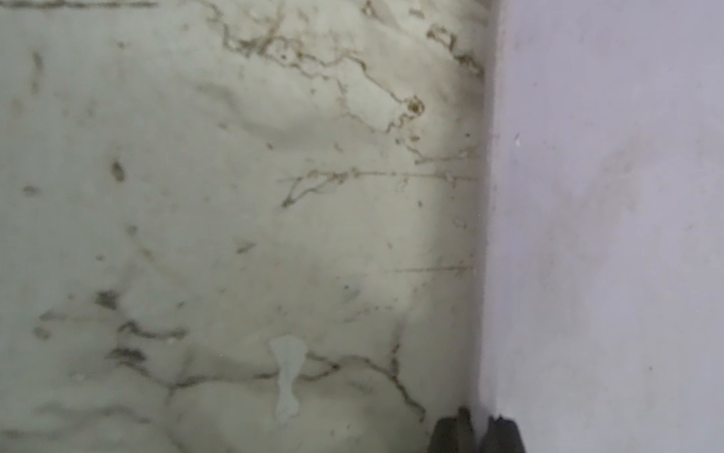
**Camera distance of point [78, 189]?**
About 0.091 m.

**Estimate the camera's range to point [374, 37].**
About 0.093 m.

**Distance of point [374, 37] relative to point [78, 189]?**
About 0.059 m.

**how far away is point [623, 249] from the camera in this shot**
About 0.098 m.

